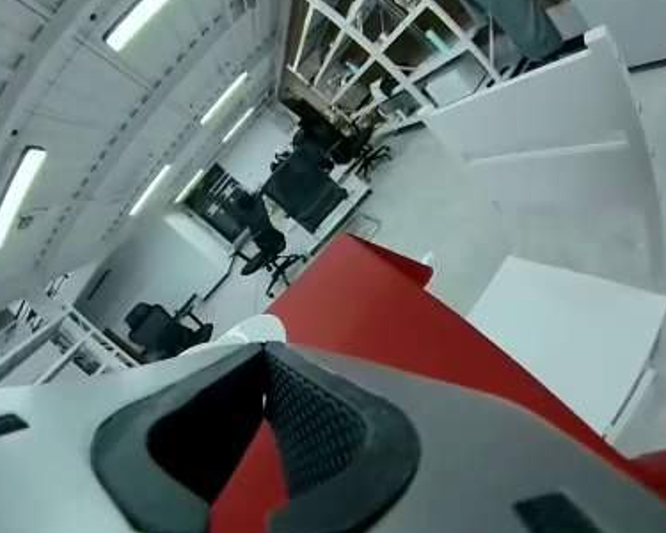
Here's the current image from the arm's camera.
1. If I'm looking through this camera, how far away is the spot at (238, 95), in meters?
The depth is 3.721 meters.
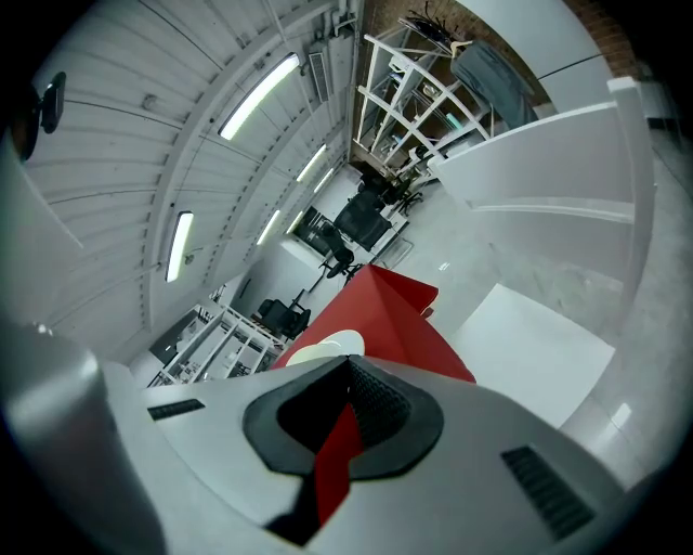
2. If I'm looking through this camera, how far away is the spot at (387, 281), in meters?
The depth is 0.430 meters.
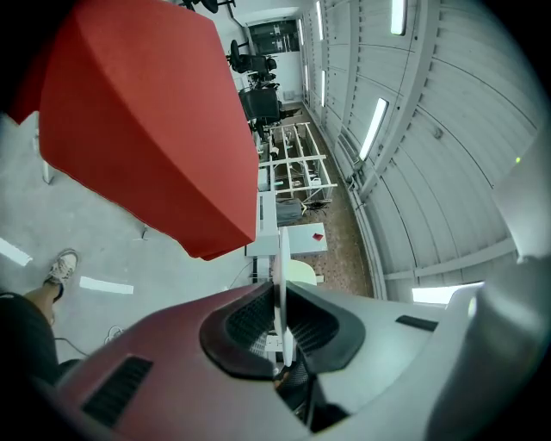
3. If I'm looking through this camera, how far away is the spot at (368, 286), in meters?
The depth is 2.192 meters.
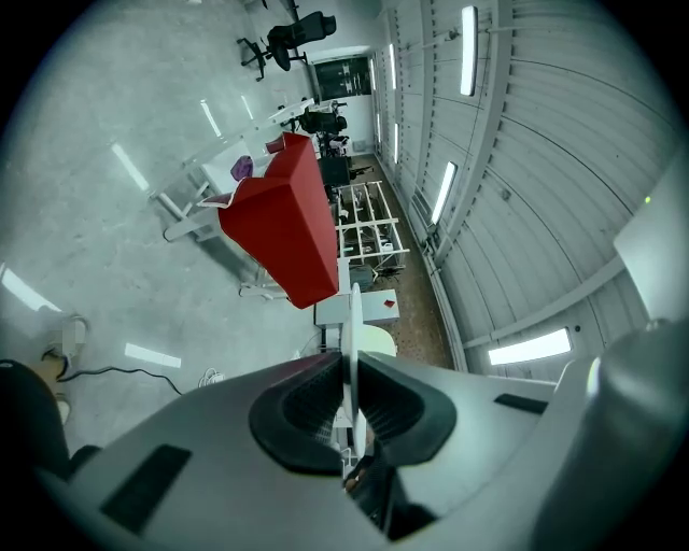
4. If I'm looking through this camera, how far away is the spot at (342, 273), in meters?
The depth is 1.496 meters.
